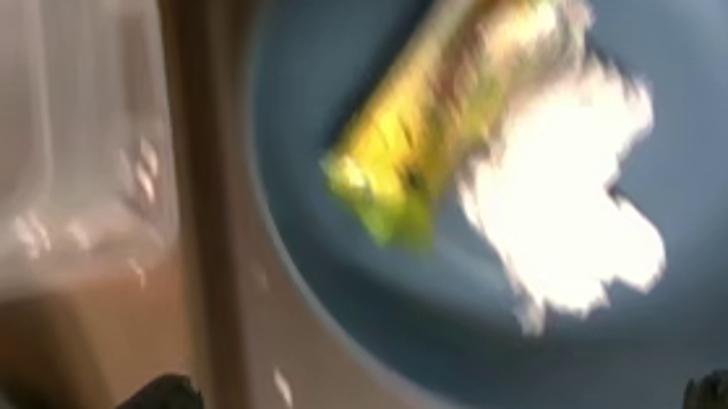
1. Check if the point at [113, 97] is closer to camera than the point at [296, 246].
No
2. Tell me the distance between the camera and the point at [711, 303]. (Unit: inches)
10.7
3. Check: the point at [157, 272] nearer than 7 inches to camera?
No
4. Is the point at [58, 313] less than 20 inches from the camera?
Yes
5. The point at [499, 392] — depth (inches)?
10.0
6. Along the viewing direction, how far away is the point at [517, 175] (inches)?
10.2
